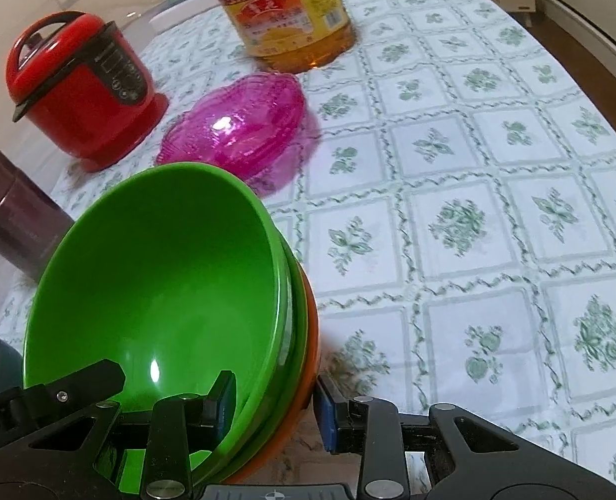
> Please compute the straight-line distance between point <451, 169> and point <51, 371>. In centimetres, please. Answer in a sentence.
Point <451, 169> and point <51, 371> are 32 centimetres apart.
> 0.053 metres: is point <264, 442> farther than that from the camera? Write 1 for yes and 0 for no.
1
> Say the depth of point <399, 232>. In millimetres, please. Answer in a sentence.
Point <399, 232> has a depth from the camera of 284 millimetres.
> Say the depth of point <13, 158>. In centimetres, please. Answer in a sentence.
Along the camera's viewing axis, point <13, 158> is 94 centimetres out.
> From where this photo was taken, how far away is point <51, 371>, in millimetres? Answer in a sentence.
Relative to the camera, point <51, 371> sits at a depth of 141 millimetres.
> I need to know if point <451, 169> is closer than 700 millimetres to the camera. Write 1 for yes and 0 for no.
1
